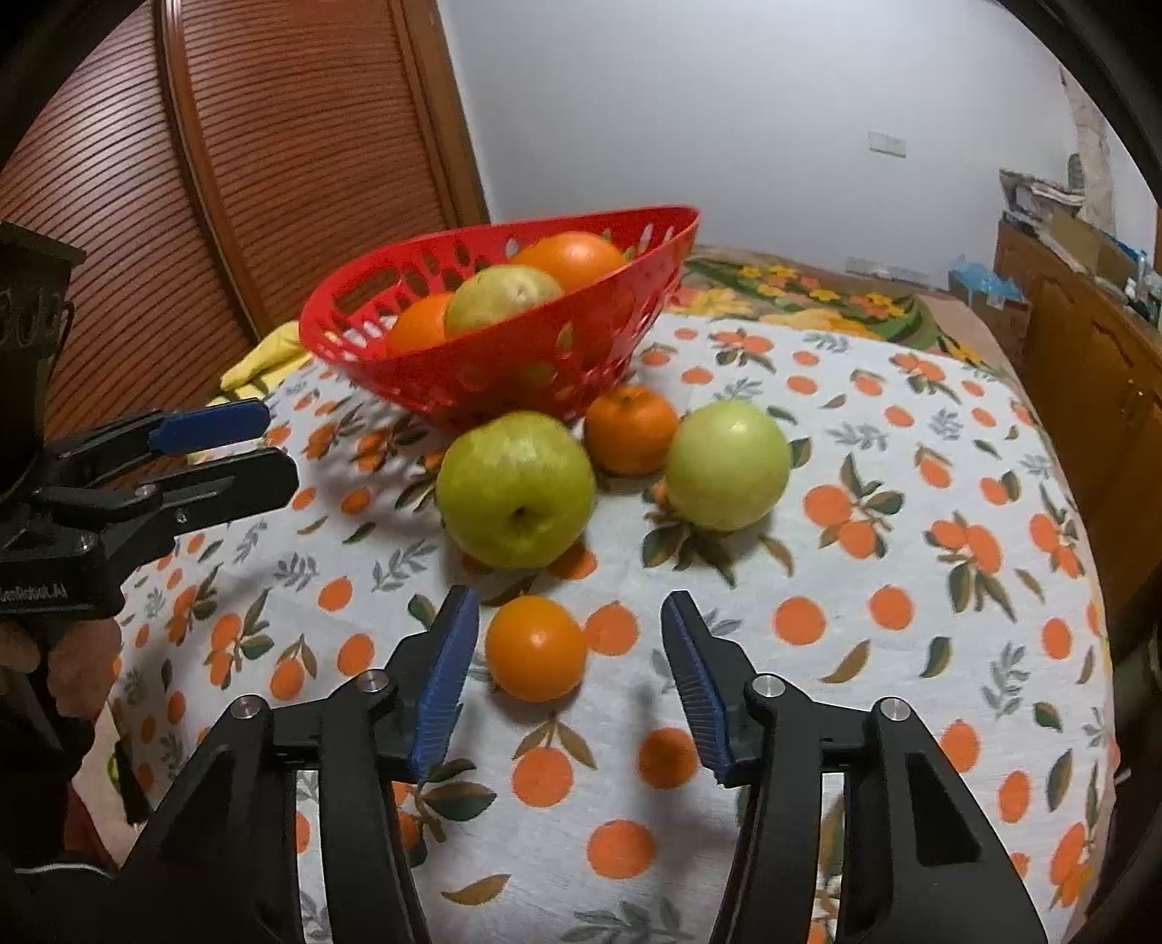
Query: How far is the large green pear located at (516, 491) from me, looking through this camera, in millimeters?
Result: 152 mm.
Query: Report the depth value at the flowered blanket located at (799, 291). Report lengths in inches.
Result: 38.2 in.
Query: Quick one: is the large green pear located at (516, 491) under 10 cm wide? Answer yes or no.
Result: Yes.
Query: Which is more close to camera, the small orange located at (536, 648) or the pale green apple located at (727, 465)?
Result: The small orange.
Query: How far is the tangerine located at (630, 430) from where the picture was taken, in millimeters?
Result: 198 mm.
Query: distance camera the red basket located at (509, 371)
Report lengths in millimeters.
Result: 179 mm.
